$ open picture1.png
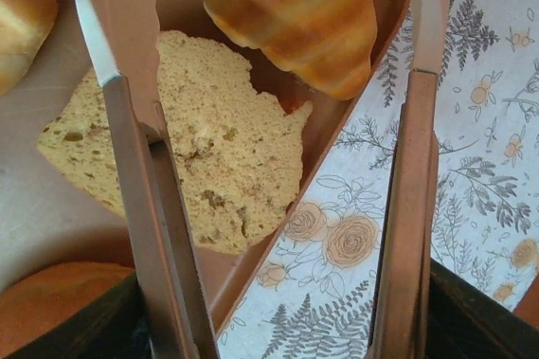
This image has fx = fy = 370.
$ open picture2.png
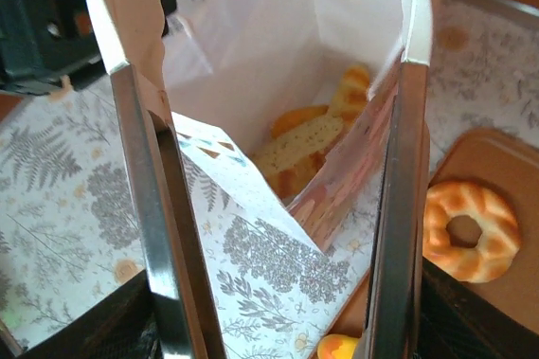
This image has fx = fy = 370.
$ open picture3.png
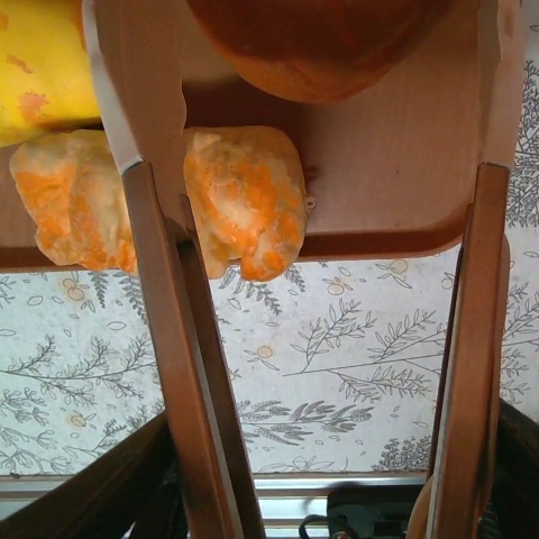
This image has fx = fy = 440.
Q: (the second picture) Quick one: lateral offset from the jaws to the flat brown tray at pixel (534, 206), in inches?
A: 10.6 inches right, approximately.
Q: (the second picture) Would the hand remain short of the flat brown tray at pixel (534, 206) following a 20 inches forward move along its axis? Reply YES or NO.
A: NO.
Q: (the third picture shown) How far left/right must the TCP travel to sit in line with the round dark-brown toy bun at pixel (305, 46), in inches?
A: Approximately 0.4 inches left.
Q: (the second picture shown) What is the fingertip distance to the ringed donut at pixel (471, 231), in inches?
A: It measures 14.2 inches.
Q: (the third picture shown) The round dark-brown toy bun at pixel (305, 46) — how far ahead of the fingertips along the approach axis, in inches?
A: 4.1 inches ahead.
